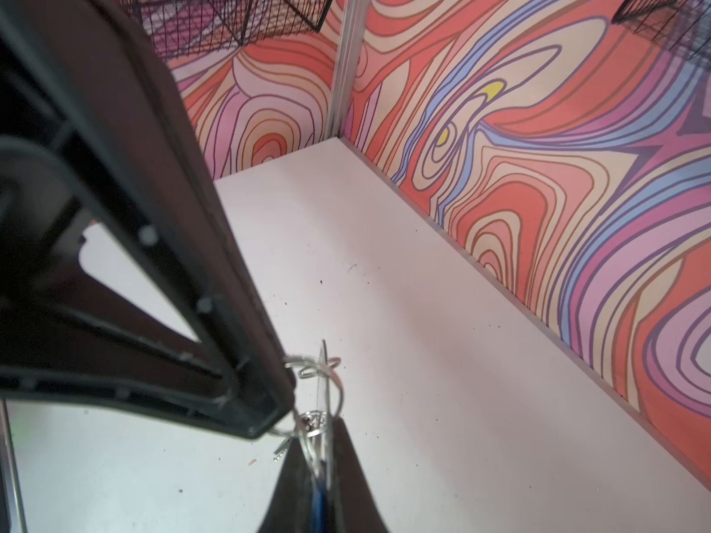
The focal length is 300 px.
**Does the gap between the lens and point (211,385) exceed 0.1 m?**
Nope.

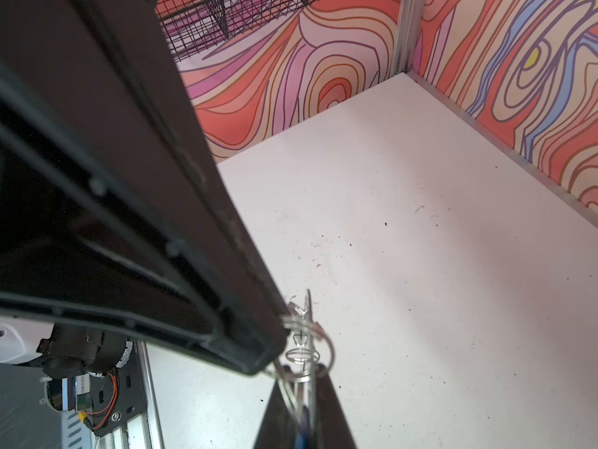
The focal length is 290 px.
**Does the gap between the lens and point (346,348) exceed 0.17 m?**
Yep.

